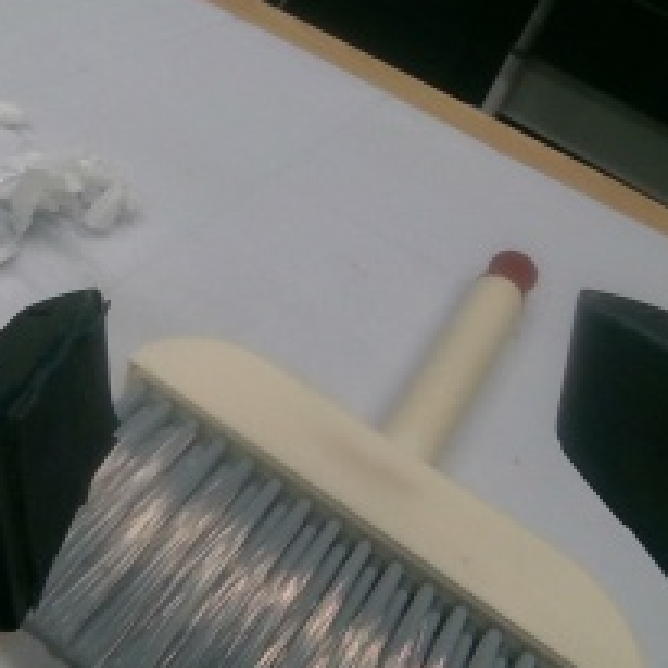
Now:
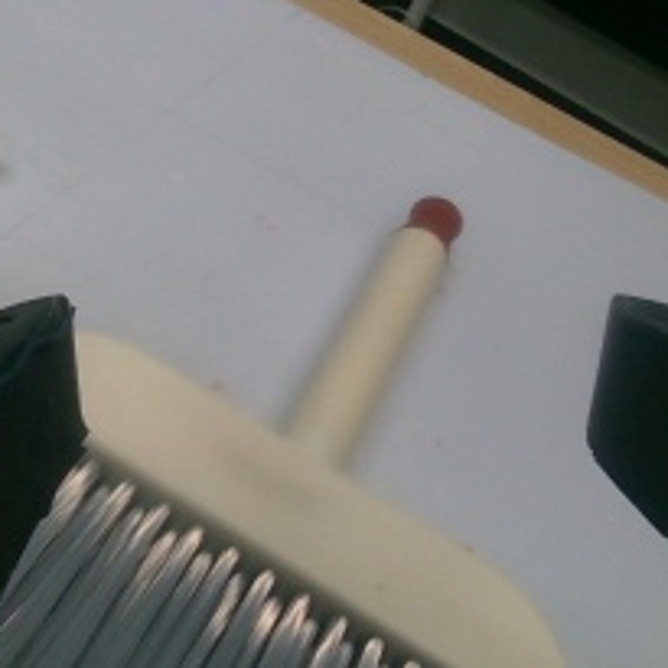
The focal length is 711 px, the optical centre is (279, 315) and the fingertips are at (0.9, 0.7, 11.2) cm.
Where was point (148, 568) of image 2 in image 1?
[260, 535]
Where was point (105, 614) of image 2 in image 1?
[220, 576]
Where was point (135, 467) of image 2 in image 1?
[254, 447]
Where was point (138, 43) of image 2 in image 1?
[249, 119]
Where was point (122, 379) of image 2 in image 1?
[237, 374]
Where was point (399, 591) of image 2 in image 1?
[483, 566]
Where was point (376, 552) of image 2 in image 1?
[462, 534]
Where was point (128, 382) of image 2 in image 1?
[243, 377]
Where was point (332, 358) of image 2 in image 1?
[420, 380]
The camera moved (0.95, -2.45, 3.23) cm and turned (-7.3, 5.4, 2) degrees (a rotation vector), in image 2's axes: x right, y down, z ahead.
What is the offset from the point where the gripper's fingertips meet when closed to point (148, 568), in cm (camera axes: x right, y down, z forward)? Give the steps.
Match in image 1: (260, 535)
Lens distortion: small
Without the rotation = (260, 535) rotated by (7.3, -5.4, -2) degrees = (200, 442)
Shift in y = 442 − 568 = -126 px
Pixels from centre = 442 − 315 = 127 px
Depth = (focal length × move down − pixels from centre × move ahead) ÷ shift = (711 × (-2.45) − 127 × 3.23) ÷ (-126) = (-1741.95 − 410.21) ÷ (-126) = -2152.16 ÷ (-126) = 17.1 cm
Right of the camera = (x − centre x) × depth ÷ focal length = (148 − 279) × 17.1 ÷ 711 = -3.2 cm
Down from the camera = (y − centre y) × depth ÷ focal length = (568 − 315) × 17.1 ÷ 711 = 6.1 cm
Offset = (right, down, depth) − fingertips = (-3.2, 6.1, 17.1) − (0.9, 0.7, 11.2) = (-4.1, 5.4, 5.9) cm
Would the fingertips close on that exact spot? no
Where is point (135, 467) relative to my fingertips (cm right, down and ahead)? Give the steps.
Match in image 1: (254, 447)
Lens distortion: small
Without the rotation = (254, 447) rotated by (7.3, -5.4, -2) degrees = (190, 358)
Shift in y = 358 − 467 = -109 px
Pixels from centre = 358 − 315 = 43 px
Depth = (focal length × move down − pixels from centre × move ahead) ÷ shift = (711 × (-2.45) − 43 × 3.23) ÷ (-109) = (-1741.95 − 138.89) ÷ (-109) = -1880.84 ÷ (-109) = 17.3 cm
Right of the camera = (x − centre x) × depth ÷ focal length = (135 − 279) × 17.3 ÷ 711 = -3.5 cm
Down from the camera = (y − centre y) × depth ÷ focal length = (467 − 315) × 17.3 ÷ 711 = 3.7 cm
Offset = (right, down, depth) − fingertips = (-3.5, 3.7, 17.3) − (0.9, 0.7, 11.2) = (-4.4, 3.0, 6.1) cm
Would the fingertips close on that exact spot? no
